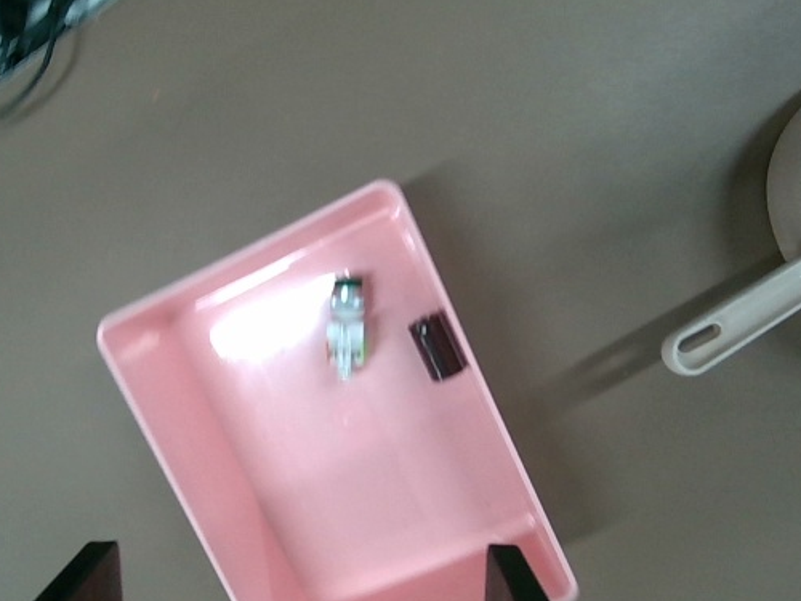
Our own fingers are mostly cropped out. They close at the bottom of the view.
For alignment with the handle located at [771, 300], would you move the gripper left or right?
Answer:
Right, no doubt.
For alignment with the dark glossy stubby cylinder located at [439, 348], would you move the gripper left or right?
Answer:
Right, no doubt.
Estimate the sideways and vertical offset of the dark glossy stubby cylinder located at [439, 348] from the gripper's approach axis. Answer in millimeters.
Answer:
It's 87 millimeters right and 31 millimeters up.
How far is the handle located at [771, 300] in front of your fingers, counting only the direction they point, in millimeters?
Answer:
264 millimeters more.
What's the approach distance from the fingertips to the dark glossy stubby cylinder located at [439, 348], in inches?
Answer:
Around 13.3 inches forward.
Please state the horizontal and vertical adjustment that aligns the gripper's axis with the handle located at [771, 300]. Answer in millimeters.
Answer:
Go 303 millimeters right and 71 millimeters up.
